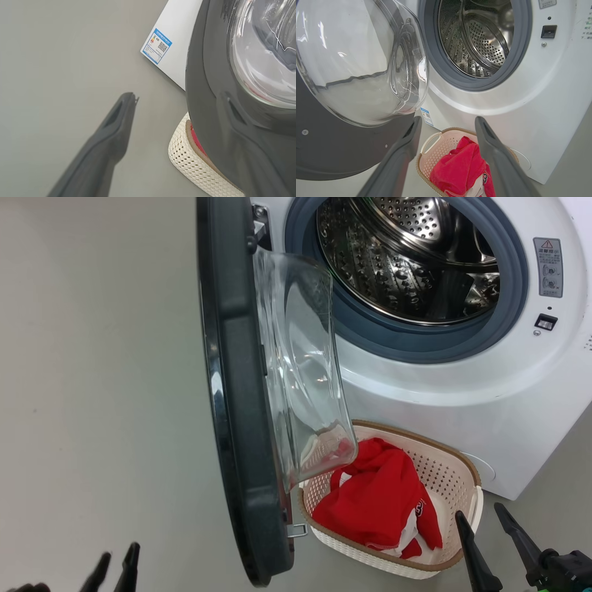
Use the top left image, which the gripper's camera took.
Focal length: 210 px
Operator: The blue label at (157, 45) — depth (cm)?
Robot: Around 61.3 centimetres.
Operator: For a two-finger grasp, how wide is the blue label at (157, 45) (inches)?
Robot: Around 2.5 inches.
